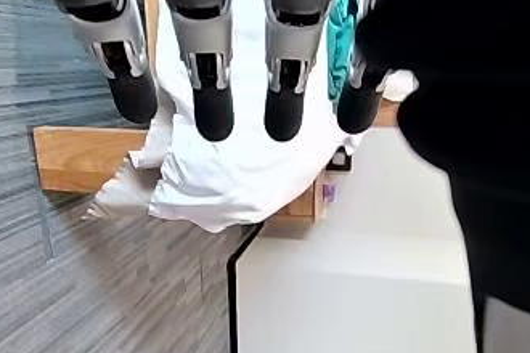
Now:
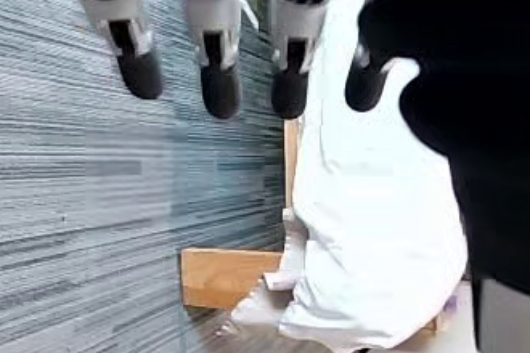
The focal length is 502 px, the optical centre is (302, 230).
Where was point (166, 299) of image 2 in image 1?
[19, 182]
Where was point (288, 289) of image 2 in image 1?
[155, 167]
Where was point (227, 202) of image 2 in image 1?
[87, 77]
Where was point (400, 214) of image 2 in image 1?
hidden
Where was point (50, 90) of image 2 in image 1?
out of view
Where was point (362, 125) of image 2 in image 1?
out of view
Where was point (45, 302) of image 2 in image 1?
out of view
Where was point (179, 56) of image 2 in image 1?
out of view
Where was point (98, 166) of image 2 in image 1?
out of view
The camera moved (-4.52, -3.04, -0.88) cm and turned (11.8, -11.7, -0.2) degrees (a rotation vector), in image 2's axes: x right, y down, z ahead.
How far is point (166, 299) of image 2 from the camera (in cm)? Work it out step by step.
Match in image 1: (19, 182)
Lens distortion: small
Corrected for the turn = (19, 182) rotated by (-11.8, 11.7, 0.2) degrees = (142, 285)
Parallax in x = 142 - 166 = -24 px
Pixels from centre = 142 - 302 = -160 px
Depth = (focal length · move right - pixels from centre · move ahead) / parallax = (502 · (-4.52) - (-160) · (-0.88)) / (-24) = (-2269.04 - 140.8) / (-24) = -2409.84 / (-24) = 100.4 cm
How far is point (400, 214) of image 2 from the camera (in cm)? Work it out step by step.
Match in image 1: hidden, so can't triangulate
Estimated depth ≈ 88.1 cm
